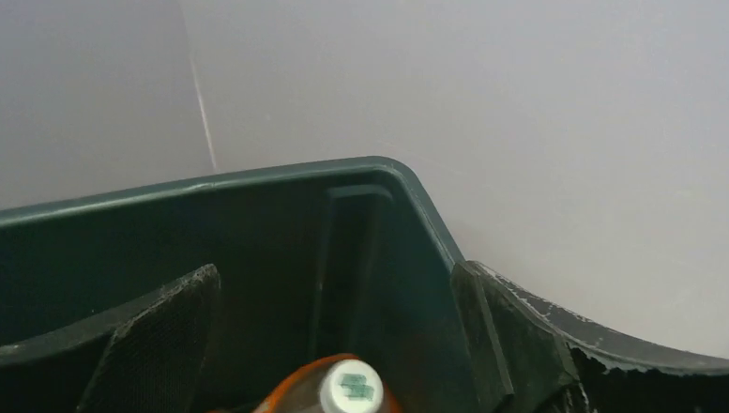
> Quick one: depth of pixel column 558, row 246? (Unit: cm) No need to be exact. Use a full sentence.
Pixel column 558, row 246 is at a depth of 39 centimetres.
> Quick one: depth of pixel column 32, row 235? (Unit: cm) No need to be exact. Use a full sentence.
Pixel column 32, row 235 is at a depth of 19 centimetres.
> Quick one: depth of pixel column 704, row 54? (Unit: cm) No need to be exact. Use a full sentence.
Pixel column 704, row 54 is at a depth of 24 centimetres.
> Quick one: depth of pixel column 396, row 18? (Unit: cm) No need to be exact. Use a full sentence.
Pixel column 396, row 18 is at a depth of 32 centimetres.
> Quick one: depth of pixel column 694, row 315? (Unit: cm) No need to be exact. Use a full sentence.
Pixel column 694, row 315 is at a depth of 37 centimetres.
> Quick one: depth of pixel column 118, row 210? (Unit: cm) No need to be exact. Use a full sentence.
Pixel column 118, row 210 is at a depth of 20 centimetres.
